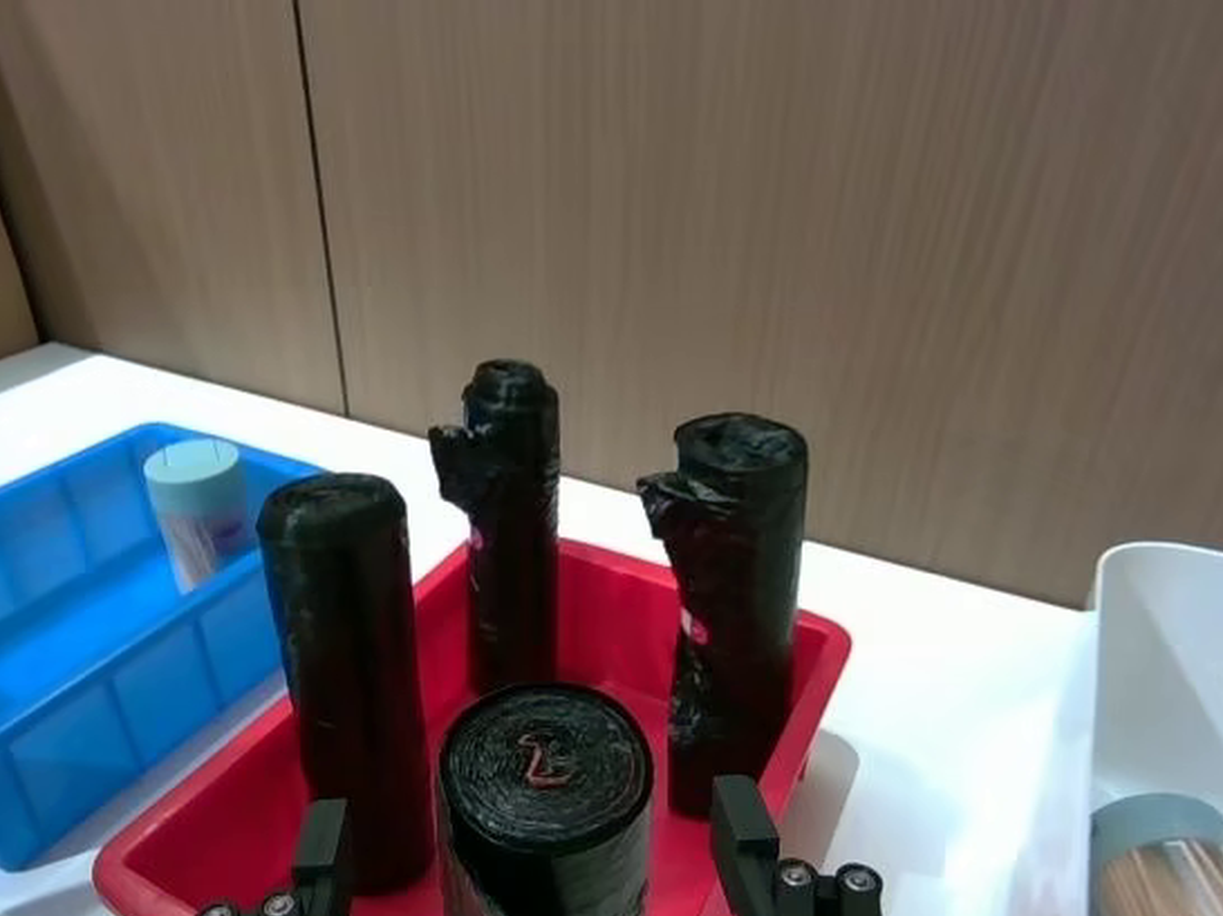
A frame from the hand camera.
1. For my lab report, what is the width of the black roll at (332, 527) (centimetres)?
I'd say 4.1 centimetres.
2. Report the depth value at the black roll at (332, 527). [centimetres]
Looks like 25.6 centimetres.
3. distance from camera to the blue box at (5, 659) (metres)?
It's about 0.452 metres away.
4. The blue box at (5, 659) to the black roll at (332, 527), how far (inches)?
Close to 11.6 inches.
